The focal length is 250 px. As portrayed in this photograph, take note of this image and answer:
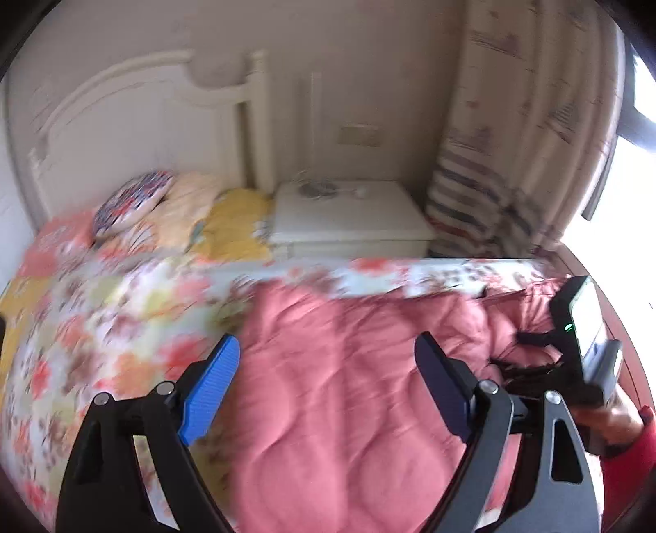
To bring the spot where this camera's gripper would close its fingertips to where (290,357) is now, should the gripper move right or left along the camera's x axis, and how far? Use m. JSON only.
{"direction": "left", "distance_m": 0.035}

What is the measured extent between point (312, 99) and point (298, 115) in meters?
0.082

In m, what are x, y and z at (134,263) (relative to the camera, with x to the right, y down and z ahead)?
(-0.345, -0.013, 0.361)

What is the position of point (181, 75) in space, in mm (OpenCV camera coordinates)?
(-548, -736, 624)

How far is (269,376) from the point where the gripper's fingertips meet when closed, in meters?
0.123

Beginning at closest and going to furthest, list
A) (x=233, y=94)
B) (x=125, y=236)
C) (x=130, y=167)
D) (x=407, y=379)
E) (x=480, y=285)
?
(x=407, y=379) < (x=480, y=285) < (x=125, y=236) < (x=233, y=94) < (x=130, y=167)

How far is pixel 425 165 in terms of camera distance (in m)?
1.004

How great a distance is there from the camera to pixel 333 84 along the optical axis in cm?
76.3

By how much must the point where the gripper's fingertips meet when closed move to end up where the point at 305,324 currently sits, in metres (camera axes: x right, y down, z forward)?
(-0.022, 0.023, 0.139)

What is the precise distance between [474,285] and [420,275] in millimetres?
109

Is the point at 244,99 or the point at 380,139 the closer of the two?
the point at 244,99

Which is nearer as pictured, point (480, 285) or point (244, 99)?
point (480, 285)

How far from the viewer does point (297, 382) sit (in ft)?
0.729

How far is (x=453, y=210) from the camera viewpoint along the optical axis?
779 millimetres

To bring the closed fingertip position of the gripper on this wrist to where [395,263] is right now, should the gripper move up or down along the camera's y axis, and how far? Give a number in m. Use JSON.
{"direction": "up", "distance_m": 0.046}

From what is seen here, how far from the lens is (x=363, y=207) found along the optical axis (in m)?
0.874

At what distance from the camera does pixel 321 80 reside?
75.0cm

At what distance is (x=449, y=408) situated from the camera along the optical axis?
0.070m

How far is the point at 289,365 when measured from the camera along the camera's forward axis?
23.3 cm

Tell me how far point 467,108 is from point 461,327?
0.743 meters

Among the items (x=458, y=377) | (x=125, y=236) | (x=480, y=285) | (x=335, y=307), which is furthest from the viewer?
(x=125, y=236)

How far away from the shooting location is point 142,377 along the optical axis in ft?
0.823

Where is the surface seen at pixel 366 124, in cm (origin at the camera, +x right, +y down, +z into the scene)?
(16.0, -58.1, 88.4)

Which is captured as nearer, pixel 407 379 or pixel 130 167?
pixel 407 379

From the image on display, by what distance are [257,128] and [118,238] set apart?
25.11 inches

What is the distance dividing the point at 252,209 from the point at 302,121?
1.298 feet

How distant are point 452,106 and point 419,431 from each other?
936 mm
